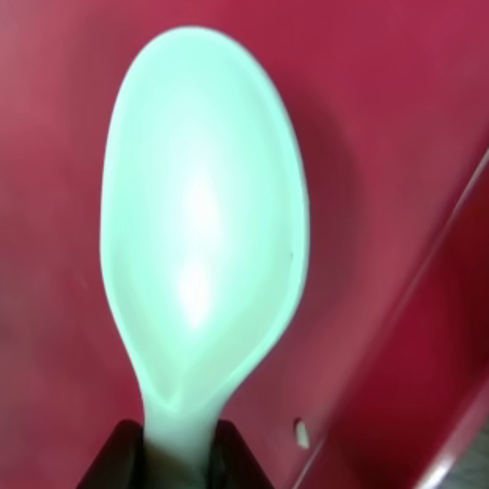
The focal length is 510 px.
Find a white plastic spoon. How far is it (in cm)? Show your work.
Position in the image: (205, 198)
Endpoints: (106, 284), (302, 284)
Size in the image = 302 - 106 = 196 px
True size ≈ 3.4 cm
Distance from the camera = focal length × true size / size in the image = 510 × 3.4 / 196 = 8.8 cm
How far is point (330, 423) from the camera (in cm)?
10.5
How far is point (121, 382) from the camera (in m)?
0.108
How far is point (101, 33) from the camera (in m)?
0.088
